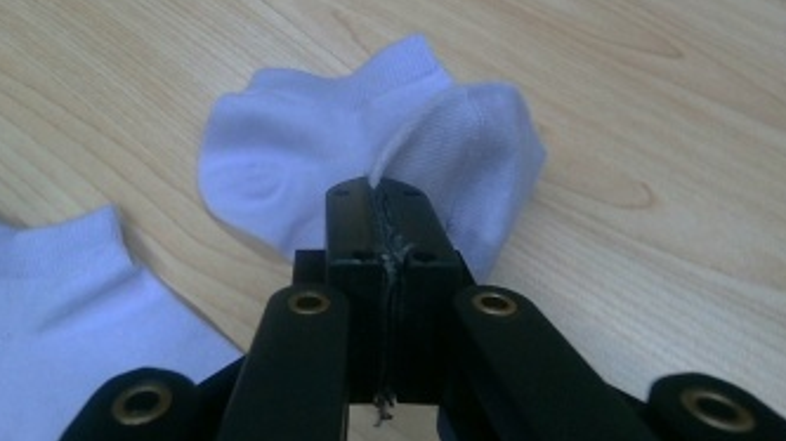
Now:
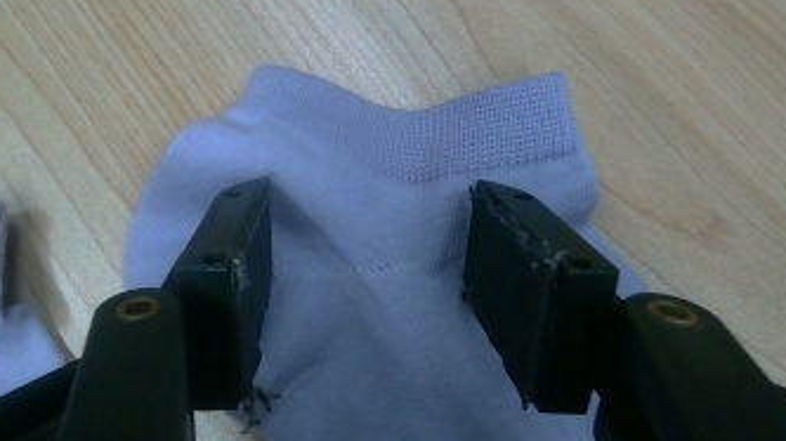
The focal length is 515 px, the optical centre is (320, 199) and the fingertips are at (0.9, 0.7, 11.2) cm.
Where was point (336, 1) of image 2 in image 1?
[286, 56]
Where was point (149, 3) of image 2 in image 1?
[176, 83]
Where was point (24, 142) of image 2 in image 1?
[118, 176]
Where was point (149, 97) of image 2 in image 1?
[188, 135]
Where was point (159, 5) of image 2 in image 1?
[182, 83]
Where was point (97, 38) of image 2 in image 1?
[149, 108]
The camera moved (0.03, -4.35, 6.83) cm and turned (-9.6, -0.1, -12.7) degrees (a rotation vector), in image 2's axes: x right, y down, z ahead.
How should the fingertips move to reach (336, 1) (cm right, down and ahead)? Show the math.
Same point in image 1: (286, 56)
Lens distortion: small
Corrected for the turn = (286, 56) rotated by (9.6, 0.1, 12.7) degrees = (329, -46)
Disparity in y = -46 - 1 = -47 px
Pixels from centre = -46 - 199 = -245 px
Depth = (focal length · move down - pixels from centre · move ahead) / disparity = (515 · (-4.35) - (-245) · 6.83) / (-47) = (-2240.25 - (-1673.35)) / (-47) = -566.9 / (-47) = 12.1 cm
Right of the camera = (x - centre x) · depth / focal length = (336 - 320) · 12.1 / 515 = 0.4 cm
Down from the camera = (y - centre y) · depth / focal length = (1 - 199) · 12.1 / 515 = -4.7 cm
From the fingertips = (right, down, depth) - fingertips = (0.4, -4.7, 12.1) - (0.9, 0.7, 11.2) = (-0.5, -5.4, 0.9) cm
Would closing now pinch that exact spot? no
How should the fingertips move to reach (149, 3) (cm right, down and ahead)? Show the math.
Same point in image 1: (176, 83)
Lens distortion: small
Corrected for the turn = (176, 83) rotated by (9.6, 0.1, 12.7) degrees = (209, -43)
Disparity in x = 209 - 149 = 60 px
Pixels from centre = 209 - 320 = -111 px
Depth = (focal length · move right - pixels from centre · move ahead) / disparity = (515 · 0.03 - (-111) · 6.83) / 60 = (15.45 - (-758.13)) / 60 = 773.58 / 60 = 12.9 cm
Right of the camera = (x - centre x) · depth / focal length = (149 - 320) · 12.9 / 515 = -4.3 cm
Down from the camera = (y - centre y) · depth / focal length = (3 - 199) · 12.9 / 515 = -4.9 cm
From the fingertips = (right, down, depth) - fingertips = (-4.3, -4.9, 12.9) - (0.9, 0.7, 11.2) = (-5.2, -5.6, 1.7) cm
Would closing now pinch that exact spot? no
